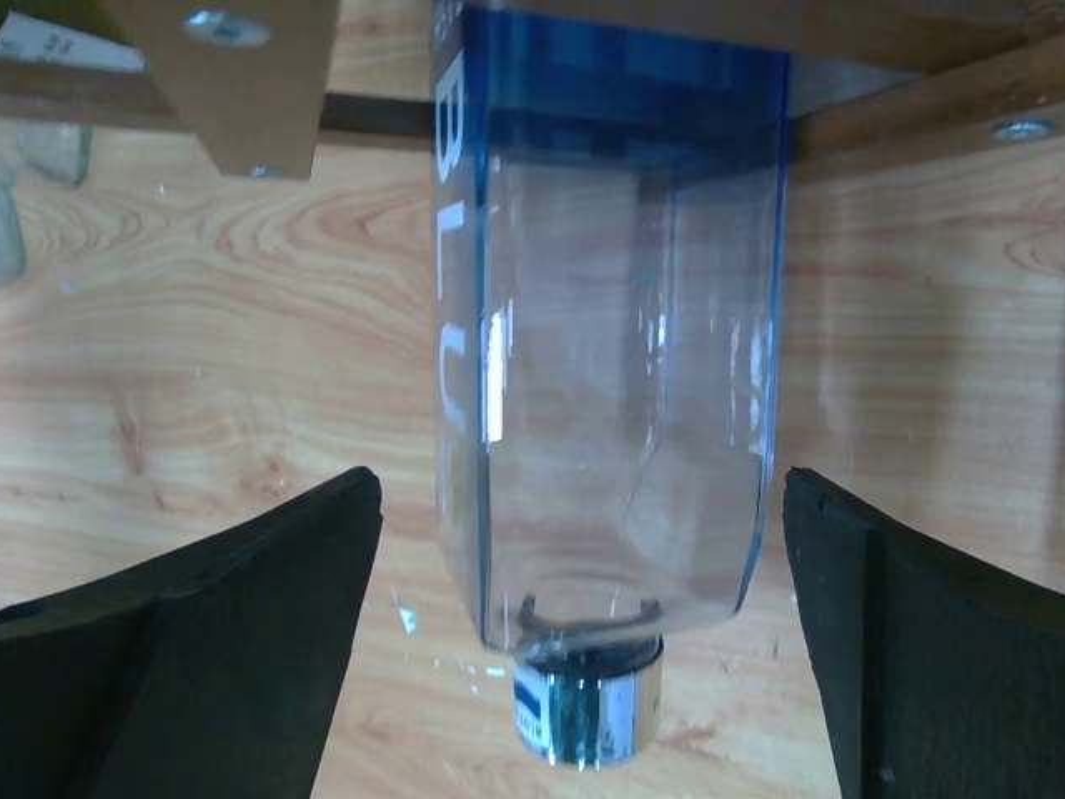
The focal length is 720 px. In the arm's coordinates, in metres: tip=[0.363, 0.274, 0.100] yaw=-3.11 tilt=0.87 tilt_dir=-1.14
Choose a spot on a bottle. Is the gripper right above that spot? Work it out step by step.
Bottle: at (613, 125)
Spot straight below the gripper: (580, 489)
Error right in the image ≈ 0.015 m
Error up in the image ≈ 0.068 m
Image right, in the arm's axes = (cos(yaw), sin(yaw)) = (cos(-3.11), sin(-3.11)) = (-1.000, -0.032)
Image up, in the arm's axes = (-sin(yaw), cos(yaw)) = (0.032, -1.000)
Move = error right × image right + error up × image up = 0.015 × (-1.000, -0.032) + 0.068 × (0.032, -1.000) = (-0.013, -0.068) m
Target = tip + move = (0.363, 0.274) + (-0.013, -0.068) = (0.350, 0.206) m
Distance to move = √((-0.013)² + (-0.068)²) = 0.069 m
Lined up (within 0.02 m)? 0.069 ≥ 0.02, so no
